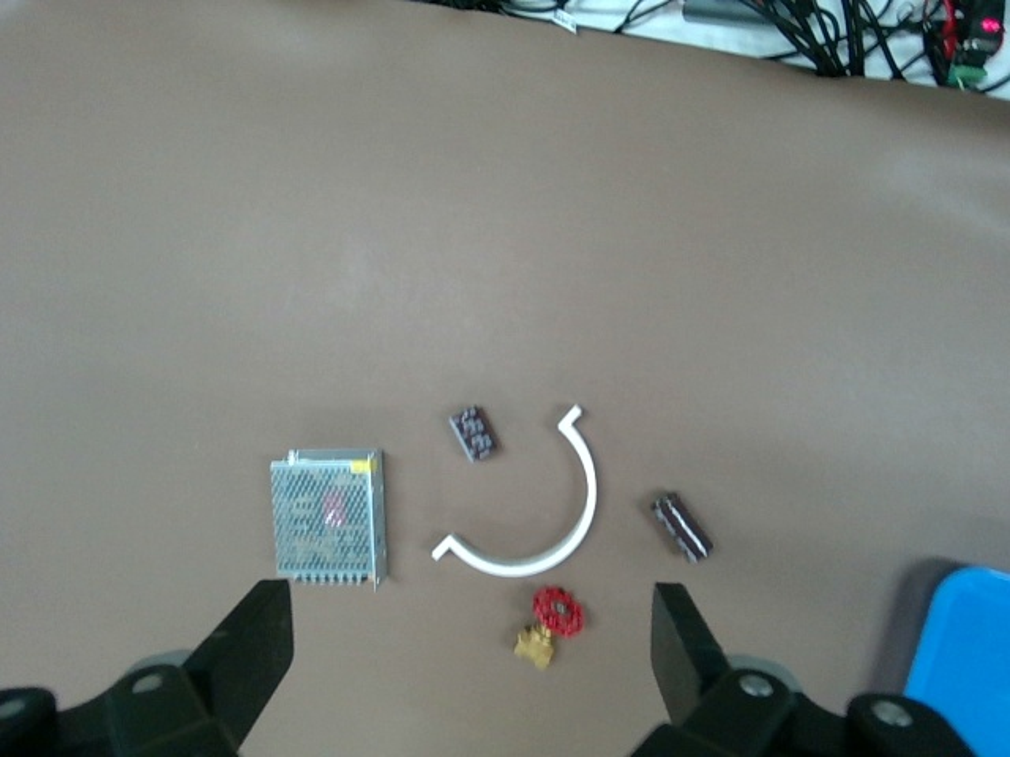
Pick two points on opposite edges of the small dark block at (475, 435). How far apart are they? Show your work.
Physical span ≈ 4.9 cm
Opposite edges: (462, 410), (486, 456)
Span in pixels = sqrt((486 - 462)^2 + (456 - 410)^2) = 52 px
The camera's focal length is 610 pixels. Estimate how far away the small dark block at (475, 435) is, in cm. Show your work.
Distance = focal length * physical span / span in pixels = 610 * 4.9 / 52 = 57.5 cm
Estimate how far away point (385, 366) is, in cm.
60.8
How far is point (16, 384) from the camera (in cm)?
65.3
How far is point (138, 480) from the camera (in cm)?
64.3
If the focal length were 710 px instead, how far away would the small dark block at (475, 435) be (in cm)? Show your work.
Distance = focal length * physical span / span in pixels = 710 * 4.9 / 52 = 66.9 cm
